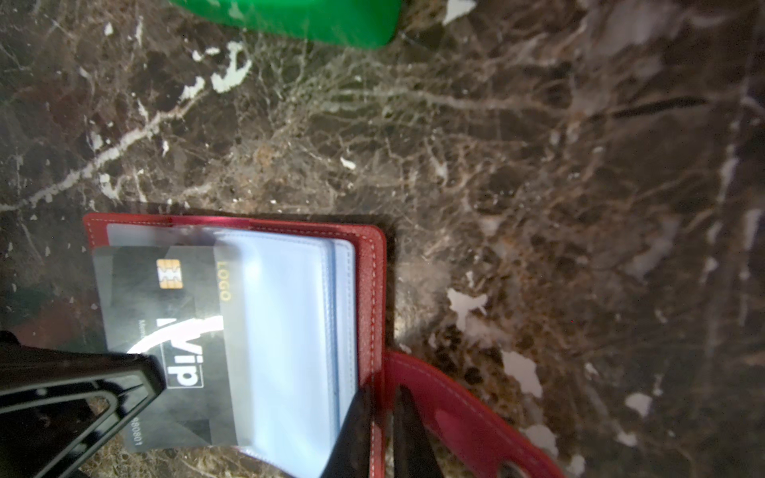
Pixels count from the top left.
(1) Suppose another picture is butted against this photo's left edge. Is the metallic gold chip at <169, 275> nearer that shared border than the opposite edge?
Solution: yes
(2) In a selfie-style mirrored version of this photo, is the metallic gold chip at <169, 275> on the left side?
Solution: no
(3) If someone looks at a mirrored copy of this photo, which side, left or right, should they search for the credit card at <165, 331>?
Solution: right
